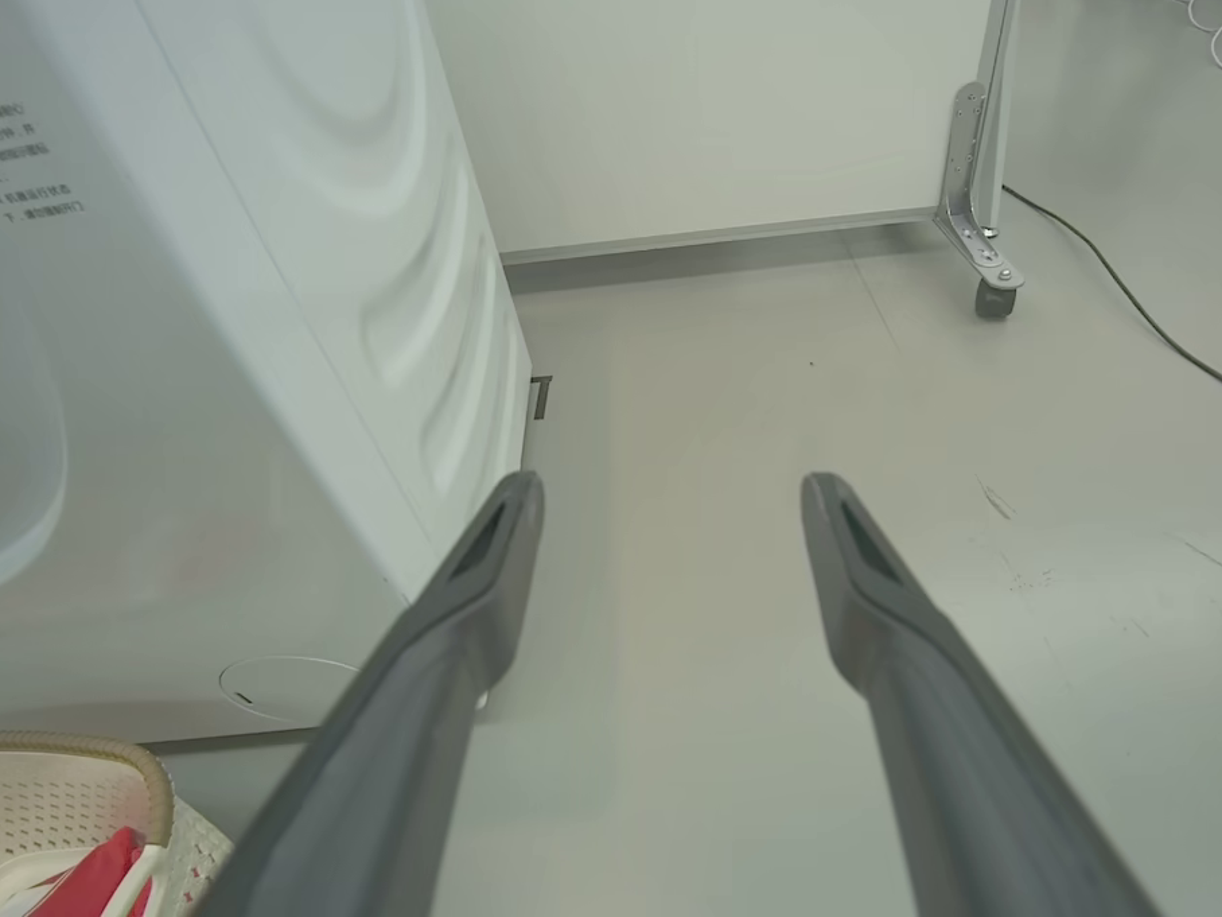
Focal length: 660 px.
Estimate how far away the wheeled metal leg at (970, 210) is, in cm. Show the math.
Physical size ≈ 25.2 cm
Edge pixels: (952, 113), (991, 318)
Size in pixels = √((991 - 952)² + (318 - 113)²) = 209 px
Distance from the camera = focal length · physical size / size in pixels = 660 · 25.2 / 209 = 79.6 cm
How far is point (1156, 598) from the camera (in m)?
0.509
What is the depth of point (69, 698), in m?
0.410
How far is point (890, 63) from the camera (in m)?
0.728
